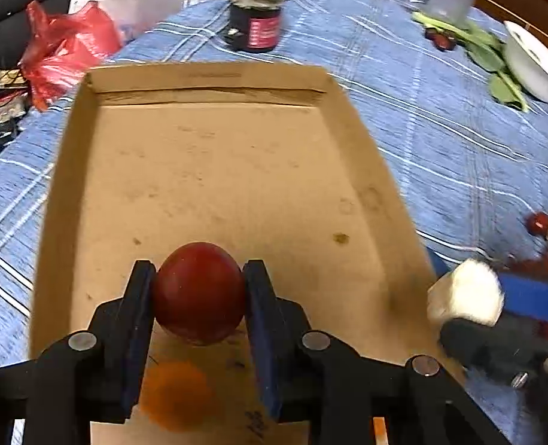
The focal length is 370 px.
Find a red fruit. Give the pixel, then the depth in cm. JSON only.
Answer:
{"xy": [200, 291], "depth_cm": 10.3}

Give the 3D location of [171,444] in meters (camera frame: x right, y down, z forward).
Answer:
(-0.043, 0.110, 0.151)

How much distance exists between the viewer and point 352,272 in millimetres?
230

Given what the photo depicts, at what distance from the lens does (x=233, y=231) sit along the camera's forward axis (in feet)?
0.742

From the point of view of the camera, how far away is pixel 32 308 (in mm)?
138

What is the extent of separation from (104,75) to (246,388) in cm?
23.7

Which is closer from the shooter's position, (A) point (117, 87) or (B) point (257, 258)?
(B) point (257, 258)

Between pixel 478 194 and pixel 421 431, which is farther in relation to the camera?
pixel 478 194

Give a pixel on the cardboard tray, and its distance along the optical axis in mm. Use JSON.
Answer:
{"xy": [216, 167], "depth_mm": 251}

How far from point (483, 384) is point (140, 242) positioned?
0.786 ft

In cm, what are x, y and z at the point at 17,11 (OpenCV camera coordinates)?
(-65.0, -54.4, 66.8)

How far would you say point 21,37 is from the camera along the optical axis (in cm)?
69.6

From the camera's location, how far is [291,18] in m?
0.402

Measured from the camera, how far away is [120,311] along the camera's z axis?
0.089 meters

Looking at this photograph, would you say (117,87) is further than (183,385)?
Yes

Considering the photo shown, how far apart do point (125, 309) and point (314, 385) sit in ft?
0.170

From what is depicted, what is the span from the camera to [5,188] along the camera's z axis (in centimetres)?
20.4

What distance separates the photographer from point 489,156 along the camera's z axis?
1.073 feet

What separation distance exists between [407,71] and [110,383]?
0.419 metres

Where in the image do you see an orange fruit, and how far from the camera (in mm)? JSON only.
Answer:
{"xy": [177, 395], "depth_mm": 144}
